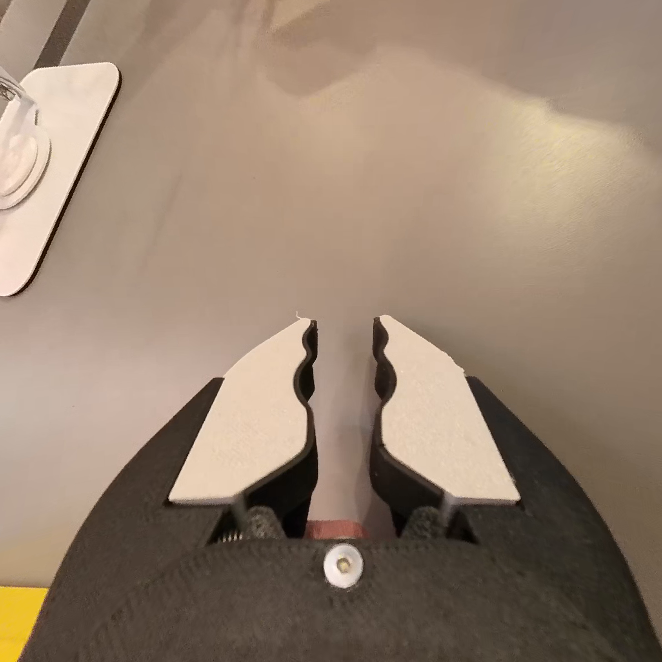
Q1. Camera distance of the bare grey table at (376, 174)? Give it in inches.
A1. 7.1

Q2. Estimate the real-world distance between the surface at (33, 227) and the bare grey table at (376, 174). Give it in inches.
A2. 11.7

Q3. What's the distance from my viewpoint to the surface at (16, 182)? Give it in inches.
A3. 11.8

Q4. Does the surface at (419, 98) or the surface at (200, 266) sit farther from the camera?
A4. surface at (200, 266)

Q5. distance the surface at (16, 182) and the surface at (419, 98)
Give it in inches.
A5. 13.7

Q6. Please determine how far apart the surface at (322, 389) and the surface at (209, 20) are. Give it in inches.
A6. 12.4

